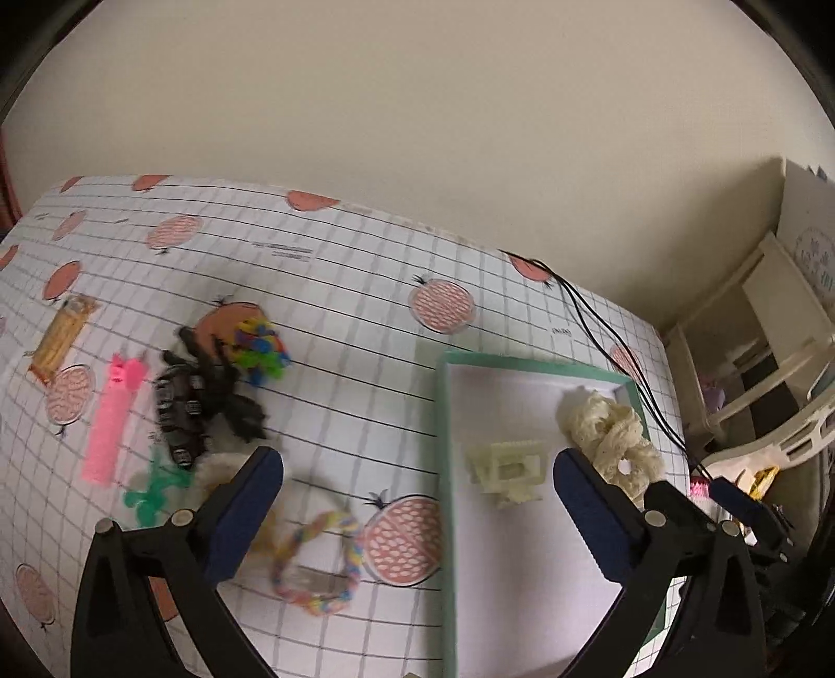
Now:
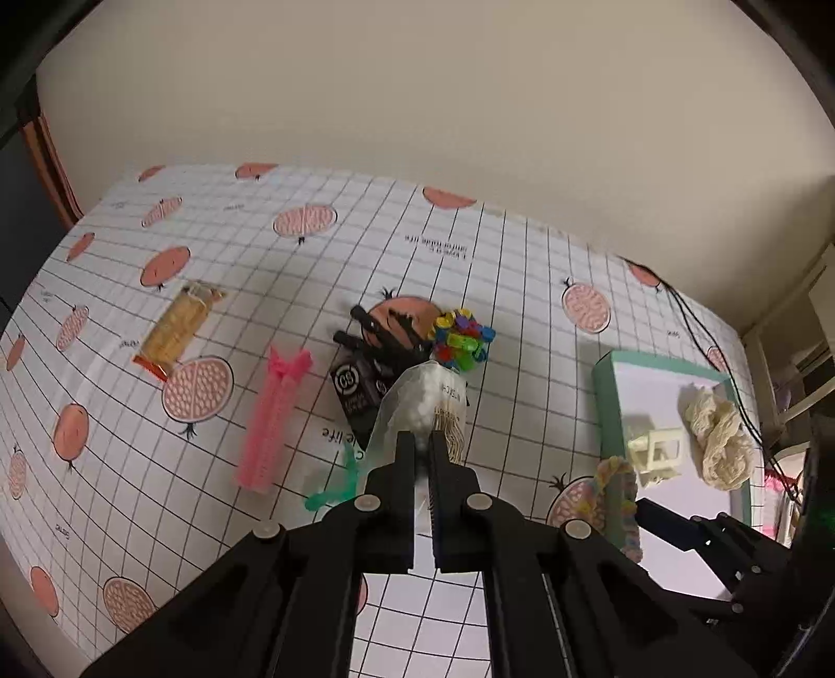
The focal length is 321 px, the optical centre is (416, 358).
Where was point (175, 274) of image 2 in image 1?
[67, 288]
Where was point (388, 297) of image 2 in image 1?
[221, 304]
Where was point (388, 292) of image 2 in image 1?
[221, 300]
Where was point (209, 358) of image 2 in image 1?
[78, 366]
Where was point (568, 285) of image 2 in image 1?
[422, 282]
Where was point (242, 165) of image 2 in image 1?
[141, 176]
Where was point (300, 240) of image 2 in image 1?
[163, 251]
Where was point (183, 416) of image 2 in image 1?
[59, 419]
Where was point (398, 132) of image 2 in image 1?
[271, 136]
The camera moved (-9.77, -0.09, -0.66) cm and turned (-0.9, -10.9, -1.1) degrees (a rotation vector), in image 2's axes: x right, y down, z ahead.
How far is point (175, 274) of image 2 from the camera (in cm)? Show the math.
Match in image 1: (67, 288)
Lens distortion: too large to triangulate
Depth by eye: about 26.8 cm
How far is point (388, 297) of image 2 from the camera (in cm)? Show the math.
Match in image 1: (221, 304)
Lens distortion: too large to triangulate
Depth by eye: about 27.8 cm
